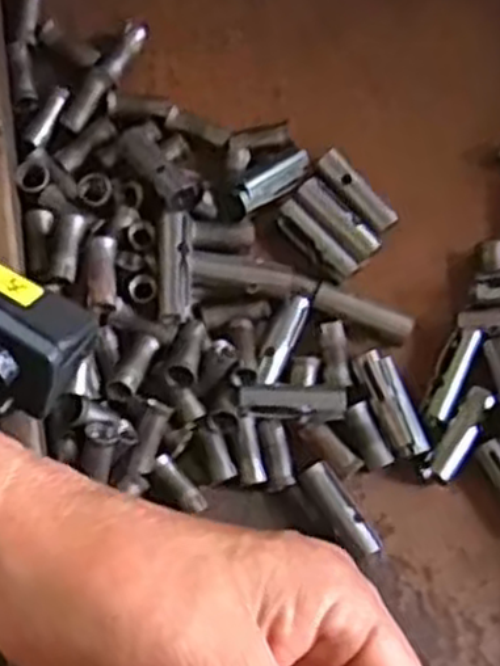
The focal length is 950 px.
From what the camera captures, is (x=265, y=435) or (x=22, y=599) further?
(x=265, y=435)

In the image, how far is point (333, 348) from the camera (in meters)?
0.35

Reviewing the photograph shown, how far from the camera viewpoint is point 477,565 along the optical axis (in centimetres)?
33.8

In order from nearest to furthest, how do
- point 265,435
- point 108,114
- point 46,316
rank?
point 46,316 < point 265,435 < point 108,114

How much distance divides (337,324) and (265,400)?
4.1 centimetres

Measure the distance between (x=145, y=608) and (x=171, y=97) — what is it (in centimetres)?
22.7

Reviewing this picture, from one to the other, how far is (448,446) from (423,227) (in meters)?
0.09

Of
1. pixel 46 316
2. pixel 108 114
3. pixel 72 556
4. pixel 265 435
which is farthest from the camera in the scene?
pixel 108 114

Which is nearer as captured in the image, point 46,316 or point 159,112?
point 46,316

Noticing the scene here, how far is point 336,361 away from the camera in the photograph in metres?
0.34

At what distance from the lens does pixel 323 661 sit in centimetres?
23.5

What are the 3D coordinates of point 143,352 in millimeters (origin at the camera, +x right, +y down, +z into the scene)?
(-37, 7, 331)

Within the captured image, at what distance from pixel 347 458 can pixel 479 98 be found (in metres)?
0.16

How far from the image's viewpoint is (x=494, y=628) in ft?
1.09

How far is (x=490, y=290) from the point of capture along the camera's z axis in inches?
13.87

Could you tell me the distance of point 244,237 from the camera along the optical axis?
349 millimetres

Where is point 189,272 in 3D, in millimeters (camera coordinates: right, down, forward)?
(-21, -21, 337)

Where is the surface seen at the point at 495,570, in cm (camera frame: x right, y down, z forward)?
(8.7, 8.5, 33.8)

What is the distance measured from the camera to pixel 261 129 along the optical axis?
14.75 inches

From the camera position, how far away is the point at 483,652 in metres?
0.33

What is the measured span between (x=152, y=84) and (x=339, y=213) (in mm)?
88

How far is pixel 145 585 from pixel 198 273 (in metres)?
0.16
